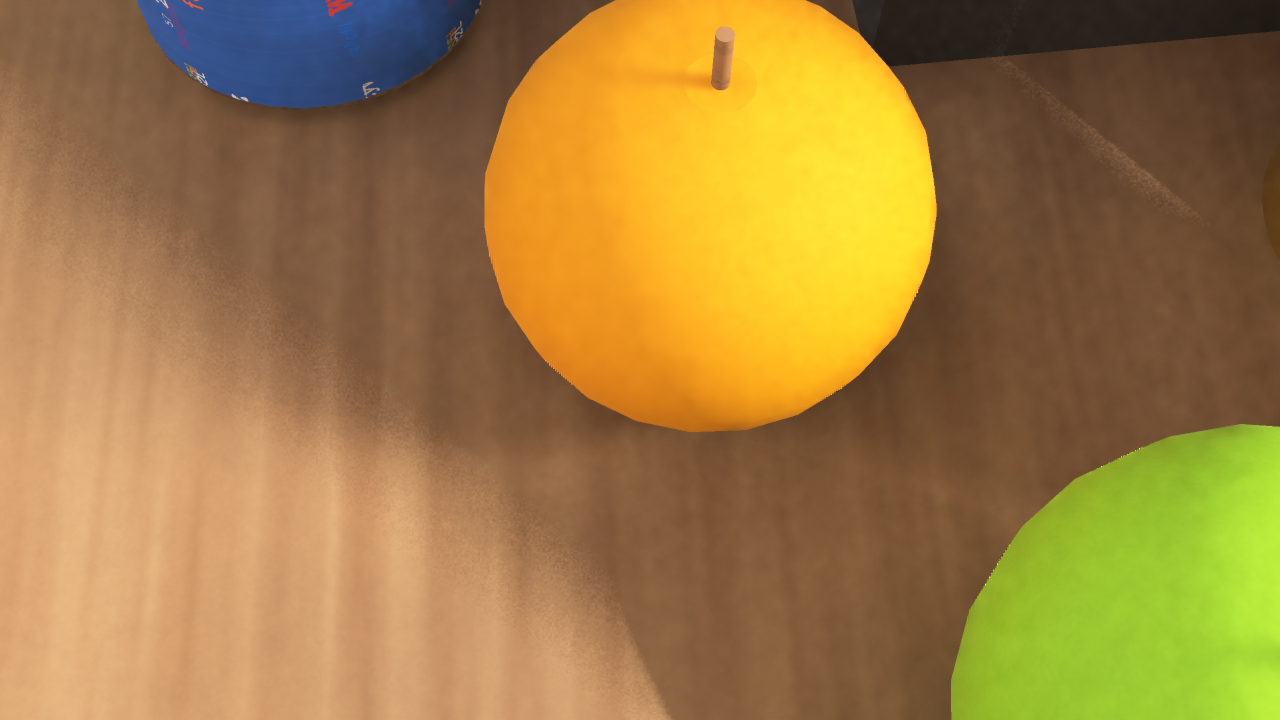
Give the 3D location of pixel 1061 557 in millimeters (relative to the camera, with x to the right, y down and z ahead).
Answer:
(50, 23, 176)

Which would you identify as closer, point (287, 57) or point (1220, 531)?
point (1220, 531)

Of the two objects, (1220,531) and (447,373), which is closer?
(1220,531)

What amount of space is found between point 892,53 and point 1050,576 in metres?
0.128

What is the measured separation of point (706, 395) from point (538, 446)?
0.147ft

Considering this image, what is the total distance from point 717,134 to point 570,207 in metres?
0.022

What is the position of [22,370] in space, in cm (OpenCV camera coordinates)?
(-10.3, 0.2, 24.7)

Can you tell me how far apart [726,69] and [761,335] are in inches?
1.39

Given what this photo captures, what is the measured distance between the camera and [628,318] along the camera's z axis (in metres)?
0.199

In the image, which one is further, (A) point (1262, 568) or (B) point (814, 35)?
(B) point (814, 35)

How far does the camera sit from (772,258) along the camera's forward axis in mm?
194

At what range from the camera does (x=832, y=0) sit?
0.283 m

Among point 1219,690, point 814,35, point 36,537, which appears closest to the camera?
point 1219,690

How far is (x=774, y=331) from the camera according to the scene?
19.9 centimetres

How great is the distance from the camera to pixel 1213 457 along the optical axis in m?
0.176

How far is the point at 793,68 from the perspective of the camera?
0.200m

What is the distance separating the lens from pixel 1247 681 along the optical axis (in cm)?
15.5

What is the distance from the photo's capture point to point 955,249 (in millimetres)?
259

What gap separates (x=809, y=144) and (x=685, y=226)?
20 mm

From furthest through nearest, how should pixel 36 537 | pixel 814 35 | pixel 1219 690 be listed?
pixel 36 537
pixel 814 35
pixel 1219 690

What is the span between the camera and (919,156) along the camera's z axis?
0.686ft

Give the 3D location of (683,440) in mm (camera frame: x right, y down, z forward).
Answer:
(7, 13, 243)
